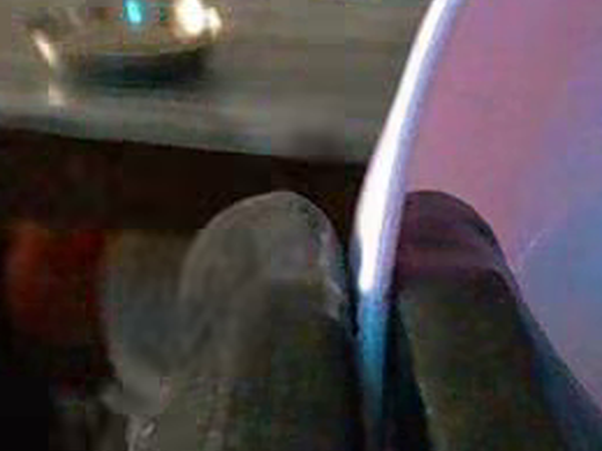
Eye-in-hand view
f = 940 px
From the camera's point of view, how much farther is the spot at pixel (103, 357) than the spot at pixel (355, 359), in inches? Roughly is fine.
By about 43 in.
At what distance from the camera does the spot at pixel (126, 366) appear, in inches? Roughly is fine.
About 39 in.
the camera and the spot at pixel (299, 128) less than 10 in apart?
no
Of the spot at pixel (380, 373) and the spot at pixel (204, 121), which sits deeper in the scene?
The spot at pixel (204, 121) is more distant.
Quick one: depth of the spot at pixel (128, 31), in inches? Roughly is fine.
About 24 in from the camera.
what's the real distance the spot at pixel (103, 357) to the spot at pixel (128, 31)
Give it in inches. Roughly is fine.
Straight line: 25 in.
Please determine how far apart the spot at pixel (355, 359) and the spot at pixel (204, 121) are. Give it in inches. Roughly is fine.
Around 19 in.
